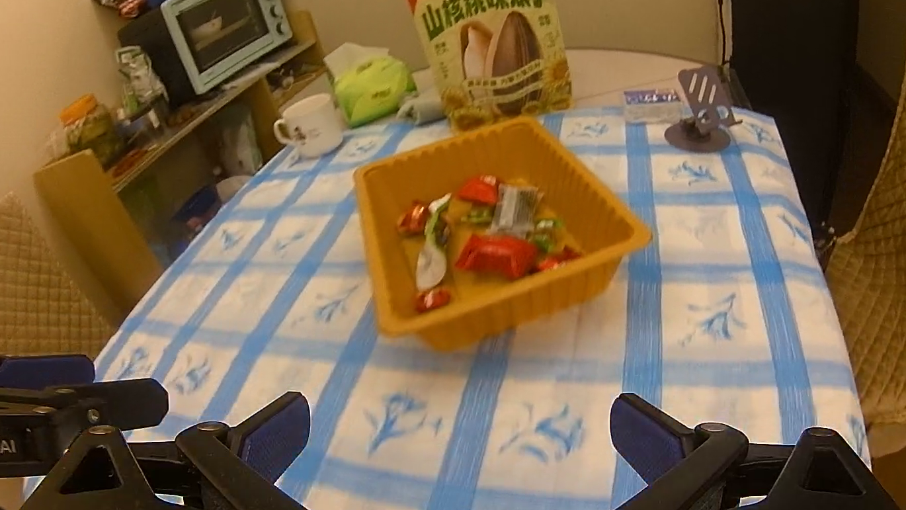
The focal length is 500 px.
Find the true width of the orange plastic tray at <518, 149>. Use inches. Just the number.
8.5
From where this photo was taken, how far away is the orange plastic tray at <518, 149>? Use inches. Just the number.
22.0
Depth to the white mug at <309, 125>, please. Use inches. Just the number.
28.7
